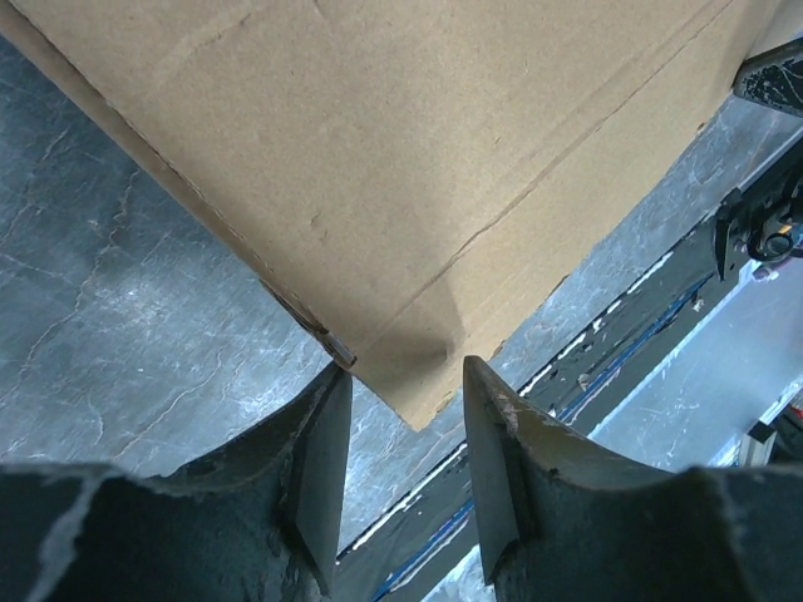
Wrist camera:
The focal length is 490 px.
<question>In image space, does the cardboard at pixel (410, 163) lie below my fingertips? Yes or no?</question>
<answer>no</answer>
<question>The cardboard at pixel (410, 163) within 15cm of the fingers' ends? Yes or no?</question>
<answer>yes</answer>
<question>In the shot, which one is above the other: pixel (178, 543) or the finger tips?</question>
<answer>the finger tips</answer>
